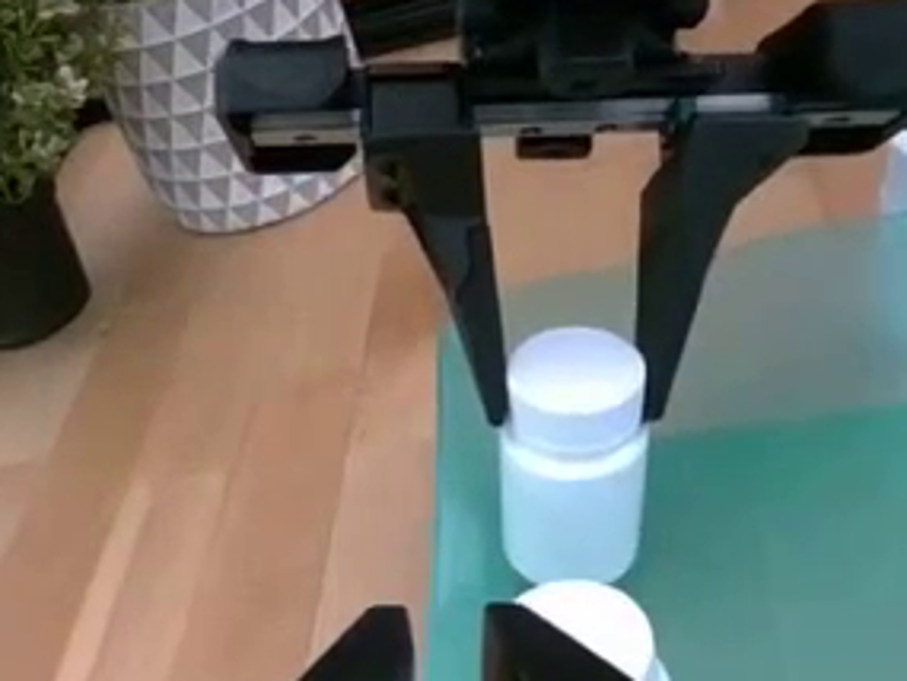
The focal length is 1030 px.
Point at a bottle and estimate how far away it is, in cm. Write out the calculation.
Location: (577, 440)
Edges: (501, 455), (644, 455)
Span in pixels = 644 - 501 = 143 px
True span ~ 3.9 cm
Depth = focal length * true span / span in pixels = 1030 * 3.9 / 143 = 28.1 cm
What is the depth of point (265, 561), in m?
0.369
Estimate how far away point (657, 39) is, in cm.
26.1
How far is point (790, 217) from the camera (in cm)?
42.6
